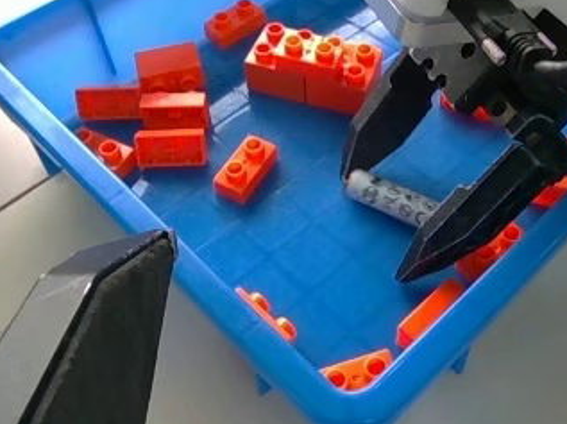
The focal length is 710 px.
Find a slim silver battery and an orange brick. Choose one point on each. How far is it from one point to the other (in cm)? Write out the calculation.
Slim silver battery: pixel (380, 194), depth ~ 29.5 cm
Orange brick: pixel (240, 176), depth ~ 29.8 cm
Offset in the image plane ~ 5.9 cm
Depth offset = 29.8 - 29.5 = 0.3 cm
Straight-line distance = sqrt(offset in the image plane**2 + depth offset**2) = sqrt(5.9**2 + 0.3**2) = 5.9 cm
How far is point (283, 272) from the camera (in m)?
0.287
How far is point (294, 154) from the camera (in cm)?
32.2
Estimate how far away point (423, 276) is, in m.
0.272
